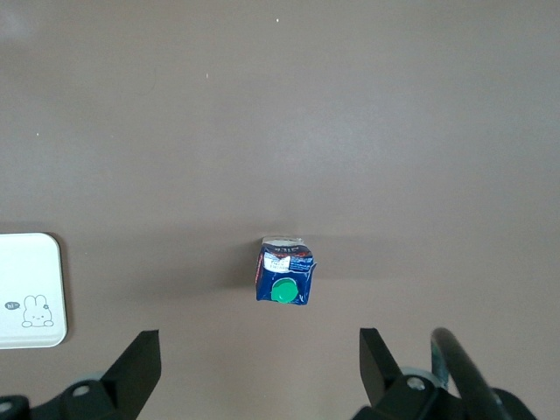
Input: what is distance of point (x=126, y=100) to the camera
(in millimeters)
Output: 604 millimeters from the camera.
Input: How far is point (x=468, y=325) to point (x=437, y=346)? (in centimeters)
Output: The distance is about 52.4 centimeters.
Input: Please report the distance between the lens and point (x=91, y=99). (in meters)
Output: Roughly 0.603 meters from the viewpoint.
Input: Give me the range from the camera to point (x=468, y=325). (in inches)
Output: 25.6 inches.
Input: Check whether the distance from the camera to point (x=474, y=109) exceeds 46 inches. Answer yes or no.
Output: no
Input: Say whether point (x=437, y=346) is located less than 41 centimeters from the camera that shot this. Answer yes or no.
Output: yes
